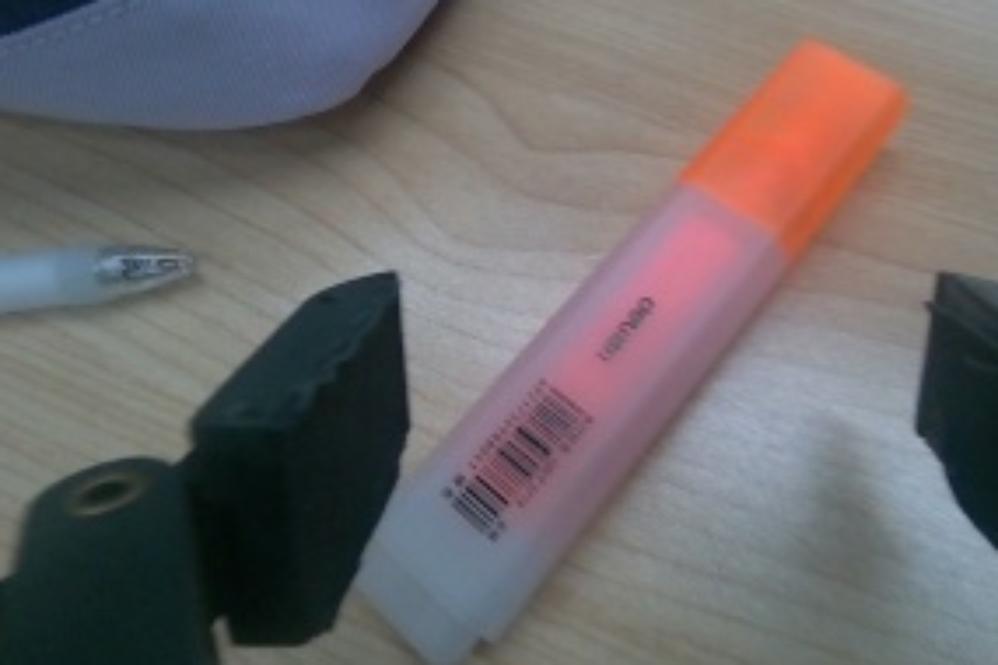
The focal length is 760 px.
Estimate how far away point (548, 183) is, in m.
0.152
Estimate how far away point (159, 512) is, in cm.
5.9
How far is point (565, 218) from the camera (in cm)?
14.8
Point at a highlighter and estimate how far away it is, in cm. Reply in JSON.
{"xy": [653, 337], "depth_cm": 12.0}
